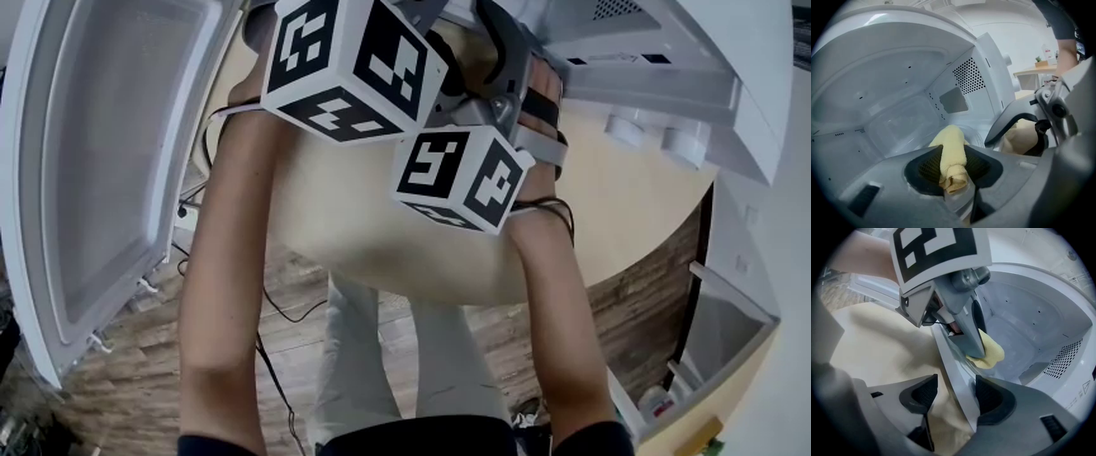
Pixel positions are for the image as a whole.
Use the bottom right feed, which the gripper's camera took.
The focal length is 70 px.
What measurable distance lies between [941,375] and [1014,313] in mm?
330

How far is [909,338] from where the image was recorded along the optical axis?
143 mm

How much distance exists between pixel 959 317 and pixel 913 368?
4.38 inches

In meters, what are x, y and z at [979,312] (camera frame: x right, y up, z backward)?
(0.050, 0.058, -0.123)

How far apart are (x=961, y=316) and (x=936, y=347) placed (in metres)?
0.127

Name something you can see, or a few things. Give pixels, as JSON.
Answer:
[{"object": "cream table", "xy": [877, 353]}]

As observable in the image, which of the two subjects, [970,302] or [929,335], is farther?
[929,335]

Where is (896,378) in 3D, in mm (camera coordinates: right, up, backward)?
(-84, -54, -74)

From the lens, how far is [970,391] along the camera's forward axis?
0.062 meters

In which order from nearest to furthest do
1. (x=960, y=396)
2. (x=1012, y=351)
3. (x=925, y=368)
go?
(x=960, y=396)
(x=925, y=368)
(x=1012, y=351)

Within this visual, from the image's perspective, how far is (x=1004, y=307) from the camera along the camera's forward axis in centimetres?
21.9

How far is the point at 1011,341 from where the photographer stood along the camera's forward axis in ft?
0.805

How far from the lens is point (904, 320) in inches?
6.76

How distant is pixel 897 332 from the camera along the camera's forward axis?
0.129 meters

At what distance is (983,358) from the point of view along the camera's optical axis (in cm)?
12.6

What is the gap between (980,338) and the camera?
0.105 m

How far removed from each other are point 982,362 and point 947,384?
0.273 ft

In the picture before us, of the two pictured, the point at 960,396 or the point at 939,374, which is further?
the point at 939,374
